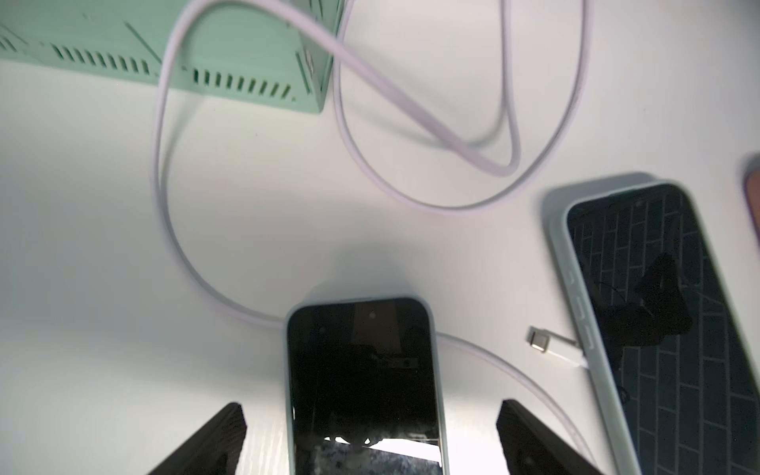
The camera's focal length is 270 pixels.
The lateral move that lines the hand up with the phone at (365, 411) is 0.003 meters left.
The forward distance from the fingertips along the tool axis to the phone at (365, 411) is 0.016 meters.
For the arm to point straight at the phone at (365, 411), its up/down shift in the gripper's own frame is 0.027 meters down.
